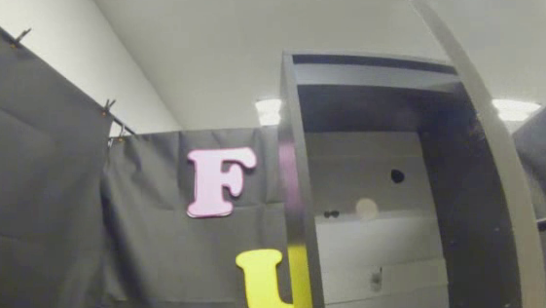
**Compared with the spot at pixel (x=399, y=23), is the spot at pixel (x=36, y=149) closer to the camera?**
yes

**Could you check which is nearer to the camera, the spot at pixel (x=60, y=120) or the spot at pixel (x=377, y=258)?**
the spot at pixel (x=377, y=258)

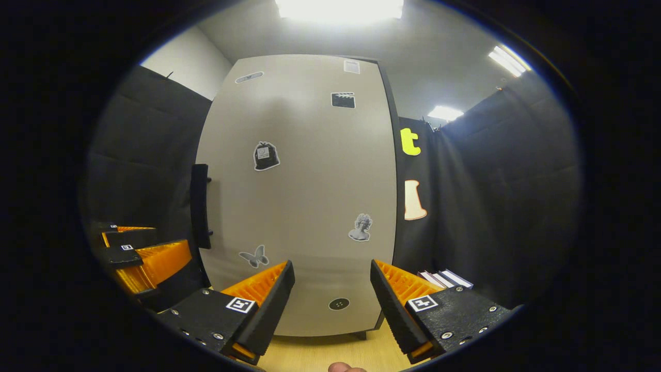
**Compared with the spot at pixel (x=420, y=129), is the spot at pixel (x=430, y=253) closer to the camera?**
yes

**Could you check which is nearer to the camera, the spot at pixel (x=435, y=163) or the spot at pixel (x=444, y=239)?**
the spot at pixel (x=444, y=239)

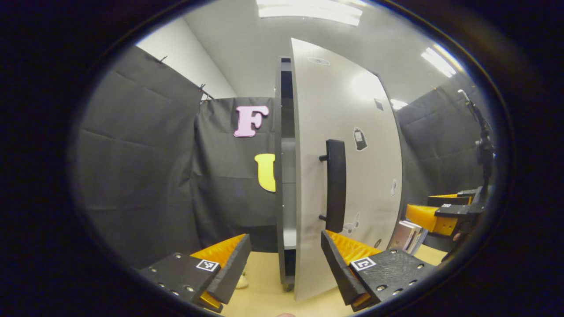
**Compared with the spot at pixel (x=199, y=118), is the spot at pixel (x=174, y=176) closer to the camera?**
yes

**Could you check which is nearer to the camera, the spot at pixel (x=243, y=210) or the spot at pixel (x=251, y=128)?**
the spot at pixel (x=243, y=210)

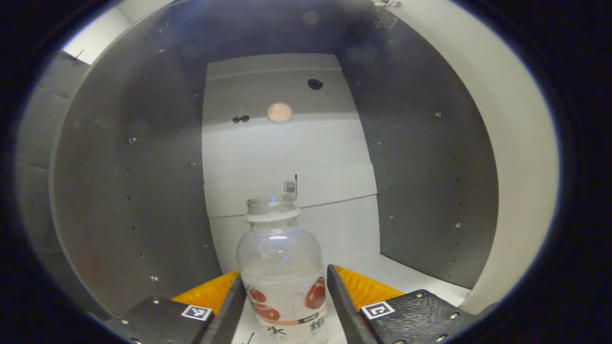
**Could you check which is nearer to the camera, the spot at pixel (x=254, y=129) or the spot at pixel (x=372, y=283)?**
the spot at pixel (x=372, y=283)

